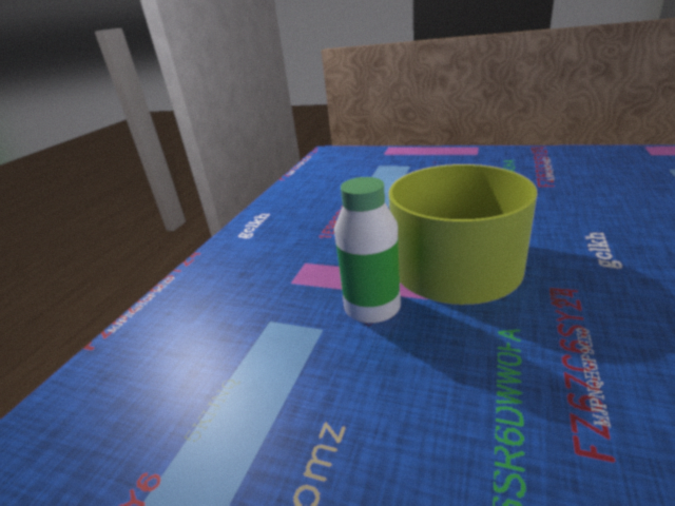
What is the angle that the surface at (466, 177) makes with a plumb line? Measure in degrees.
Around 1 deg.

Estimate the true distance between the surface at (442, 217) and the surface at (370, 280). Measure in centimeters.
Around 14.4 centimeters.

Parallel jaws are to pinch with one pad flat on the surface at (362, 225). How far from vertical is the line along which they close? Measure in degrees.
Around 64 deg.

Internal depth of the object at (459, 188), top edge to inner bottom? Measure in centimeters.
Around 6.4 centimeters.

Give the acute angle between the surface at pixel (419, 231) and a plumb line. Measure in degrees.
Around 1 deg.

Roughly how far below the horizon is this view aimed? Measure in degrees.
Around 31 deg.

